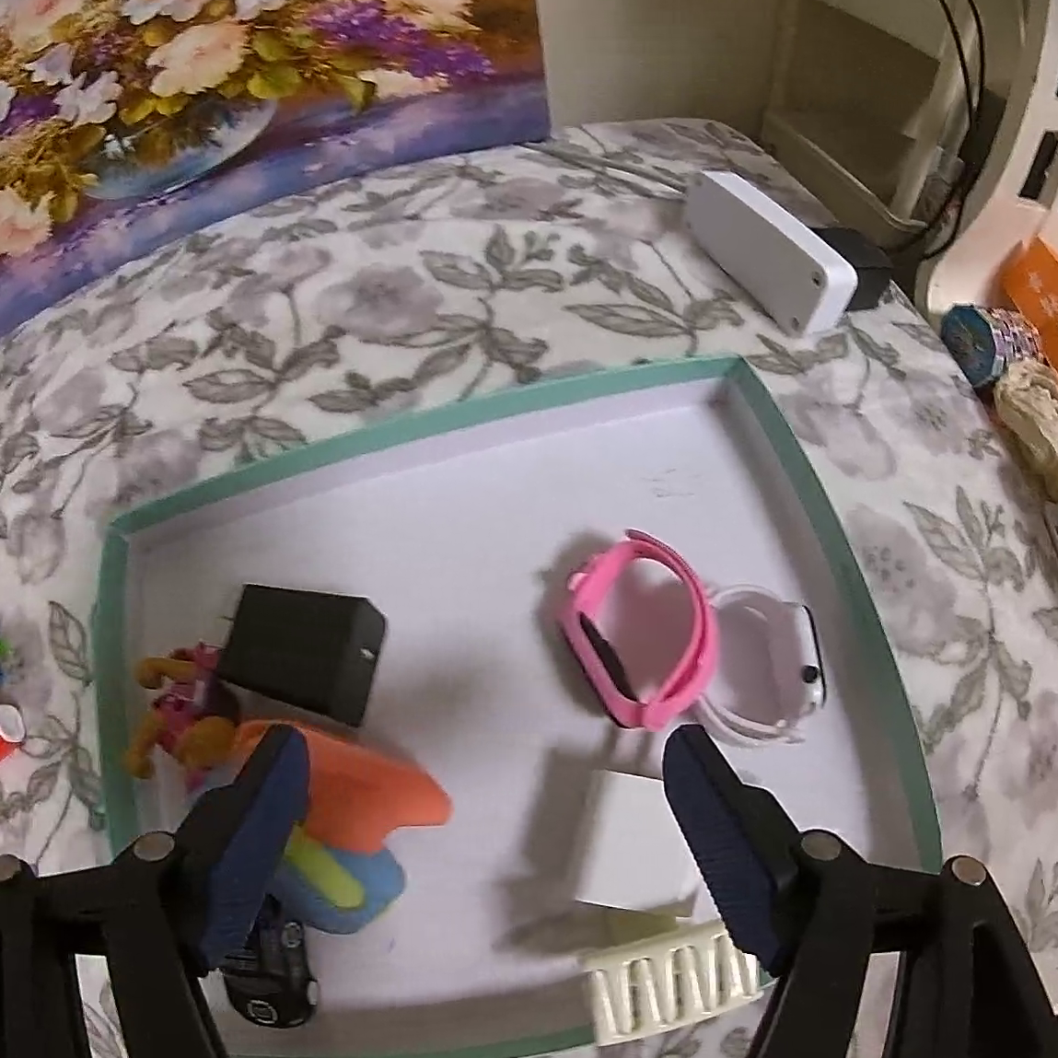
Q: check: width of the black adapter < 70 millimeters?
A: Yes.
Q: Taking depth into account, what's the distance between the black adapter at (306, 652) and the green-rimmed tray at (393, 431)? (in mm) Leave out the unit.
A: 91
